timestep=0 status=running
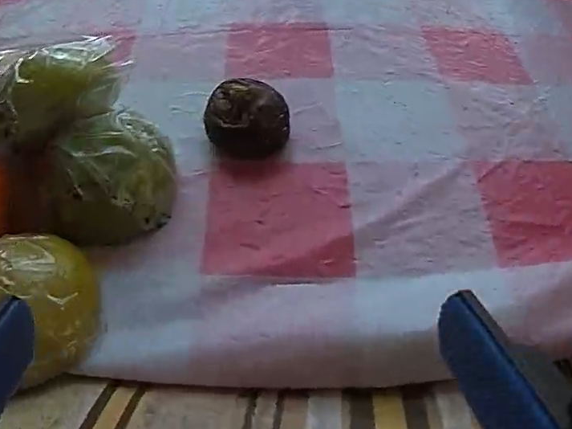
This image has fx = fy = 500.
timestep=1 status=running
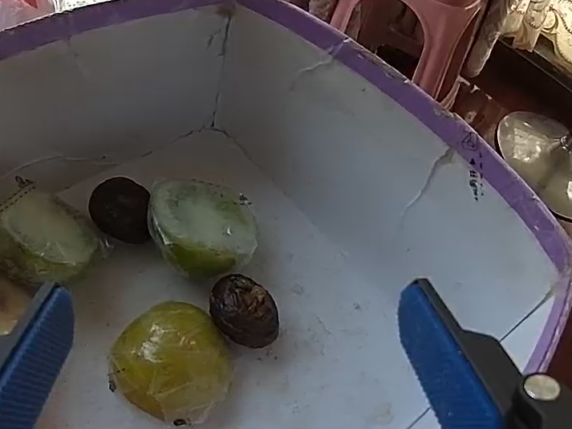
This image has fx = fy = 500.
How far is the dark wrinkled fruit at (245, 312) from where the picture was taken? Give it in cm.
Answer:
About 23.1 centimetres.
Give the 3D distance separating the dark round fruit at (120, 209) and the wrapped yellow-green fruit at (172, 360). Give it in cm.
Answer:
I get 9.2 centimetres.
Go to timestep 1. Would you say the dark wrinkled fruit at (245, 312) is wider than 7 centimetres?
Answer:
No
